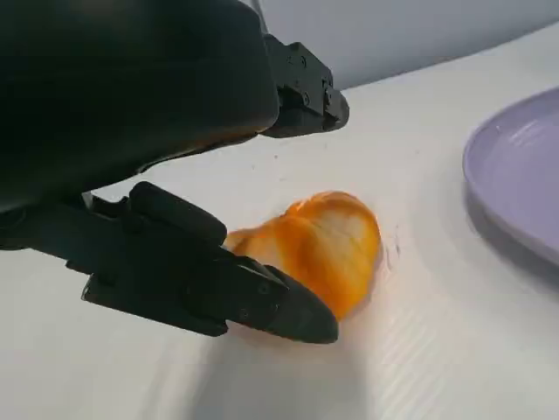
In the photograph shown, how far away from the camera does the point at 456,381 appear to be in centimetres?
15.4

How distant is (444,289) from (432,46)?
37.9 cm

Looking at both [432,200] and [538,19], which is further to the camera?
[538,19]

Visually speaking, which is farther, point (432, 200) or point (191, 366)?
point (432, 200)

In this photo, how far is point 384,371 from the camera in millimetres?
167

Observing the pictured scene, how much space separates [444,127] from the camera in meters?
0.337

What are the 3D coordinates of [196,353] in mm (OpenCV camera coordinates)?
(-54, 88, 212)

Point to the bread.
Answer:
[327, 246]

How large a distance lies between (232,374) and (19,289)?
0.277 metres

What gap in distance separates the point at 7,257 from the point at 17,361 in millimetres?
206

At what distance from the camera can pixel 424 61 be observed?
0.462 m

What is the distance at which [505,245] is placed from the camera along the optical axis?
8.02 inches

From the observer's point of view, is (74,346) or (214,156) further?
(214,156)

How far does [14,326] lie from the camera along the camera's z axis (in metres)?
0.292

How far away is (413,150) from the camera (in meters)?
0.322

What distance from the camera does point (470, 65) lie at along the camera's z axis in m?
0.436

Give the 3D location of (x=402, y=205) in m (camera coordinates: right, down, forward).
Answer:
(0.091, -0.005, 0.264)

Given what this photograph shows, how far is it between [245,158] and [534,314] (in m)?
0.326
